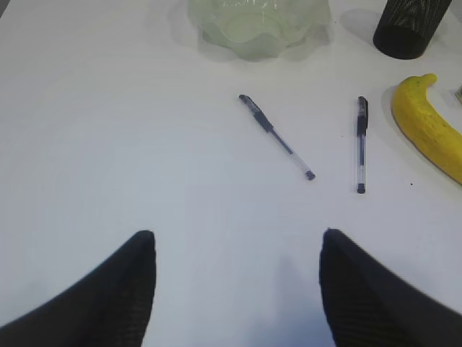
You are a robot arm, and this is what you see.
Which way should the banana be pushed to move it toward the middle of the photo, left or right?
left

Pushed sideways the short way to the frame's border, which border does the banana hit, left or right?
right

